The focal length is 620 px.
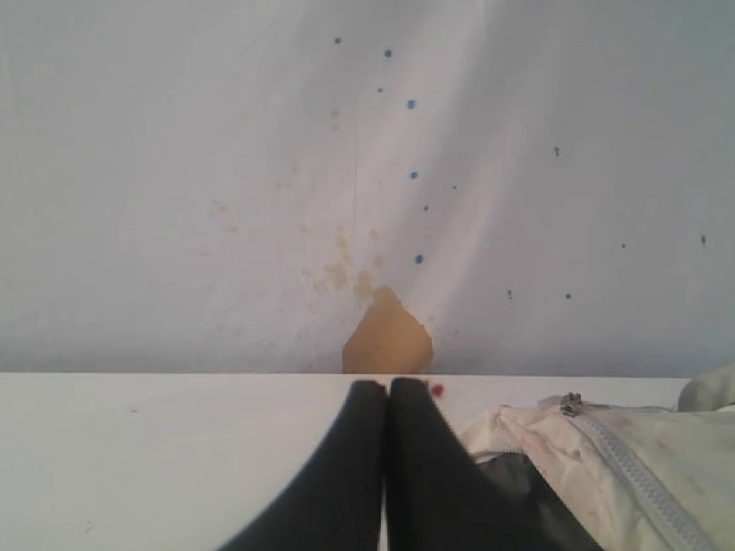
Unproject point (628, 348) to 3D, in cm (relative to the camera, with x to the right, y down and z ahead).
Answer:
(32.9, 9.1, 79.4)

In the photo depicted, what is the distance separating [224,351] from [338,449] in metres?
0.747

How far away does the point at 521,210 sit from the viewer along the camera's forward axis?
750 mm

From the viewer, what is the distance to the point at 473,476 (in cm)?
8.4

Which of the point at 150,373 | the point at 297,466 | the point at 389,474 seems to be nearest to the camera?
the point at 389,474

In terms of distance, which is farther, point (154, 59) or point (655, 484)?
point (154, 59)

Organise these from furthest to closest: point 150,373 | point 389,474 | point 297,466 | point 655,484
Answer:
1. point 150,373
2. point 297,466
3. point 655,484
4. point 389,474

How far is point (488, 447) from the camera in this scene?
17.87 inches

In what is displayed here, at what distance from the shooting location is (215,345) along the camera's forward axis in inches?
31.87

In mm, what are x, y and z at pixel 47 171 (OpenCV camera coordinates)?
(-378, -124, 752)

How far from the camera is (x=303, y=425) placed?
0.654 meters

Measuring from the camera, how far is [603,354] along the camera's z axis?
2.618 ft

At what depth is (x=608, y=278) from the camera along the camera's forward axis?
77.0 centimetres

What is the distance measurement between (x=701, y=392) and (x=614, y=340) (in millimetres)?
180

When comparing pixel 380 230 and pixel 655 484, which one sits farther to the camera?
pixel 380 230

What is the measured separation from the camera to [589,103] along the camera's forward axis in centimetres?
70.9

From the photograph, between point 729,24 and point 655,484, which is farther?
point 729,24

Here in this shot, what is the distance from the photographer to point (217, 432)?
642 mm

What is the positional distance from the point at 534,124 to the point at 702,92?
18.9 centimetres

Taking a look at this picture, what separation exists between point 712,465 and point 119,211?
667mm

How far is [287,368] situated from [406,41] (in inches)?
16.84

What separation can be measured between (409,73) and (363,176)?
0.425 feet

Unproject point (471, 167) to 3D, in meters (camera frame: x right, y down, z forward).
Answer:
(0.124, -0.129, 0.737)
